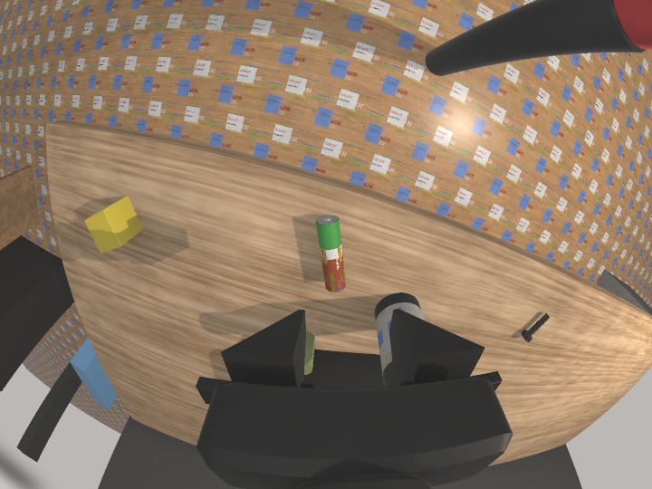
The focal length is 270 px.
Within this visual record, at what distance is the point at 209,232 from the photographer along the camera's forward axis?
23.3cm

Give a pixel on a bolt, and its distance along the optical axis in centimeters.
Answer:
(533, 328), 27.0 centimeters

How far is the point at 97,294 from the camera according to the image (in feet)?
0.940

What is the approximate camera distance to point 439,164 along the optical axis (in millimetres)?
811

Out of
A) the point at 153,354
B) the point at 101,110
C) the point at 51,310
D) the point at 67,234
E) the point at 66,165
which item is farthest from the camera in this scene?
the point at 51,310

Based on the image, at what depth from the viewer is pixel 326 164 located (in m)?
0.833

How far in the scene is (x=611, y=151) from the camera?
2.256 feet

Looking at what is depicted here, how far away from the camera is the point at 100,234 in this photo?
19.5 centimetres

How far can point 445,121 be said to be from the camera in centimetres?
74.4

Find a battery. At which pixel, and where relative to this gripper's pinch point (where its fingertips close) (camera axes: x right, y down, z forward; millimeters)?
[331,253], offset (-7, -32, 84)

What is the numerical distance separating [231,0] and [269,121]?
0.446m

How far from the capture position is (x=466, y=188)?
84.3 cm

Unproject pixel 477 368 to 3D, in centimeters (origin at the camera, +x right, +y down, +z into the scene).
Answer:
(21.4, 17.4, 31.8)

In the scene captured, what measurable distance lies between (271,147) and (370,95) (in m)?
0.346

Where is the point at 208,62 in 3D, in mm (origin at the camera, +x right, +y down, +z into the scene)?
(-370, -573, 677)

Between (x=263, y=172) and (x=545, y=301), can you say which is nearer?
(x=263, y=172)

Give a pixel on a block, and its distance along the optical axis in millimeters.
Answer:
(113, 225), 194 millimeters

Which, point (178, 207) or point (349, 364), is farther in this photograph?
point (349, 364)

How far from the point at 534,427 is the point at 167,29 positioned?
1667 mm

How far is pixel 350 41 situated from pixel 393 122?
28.4 centimetres
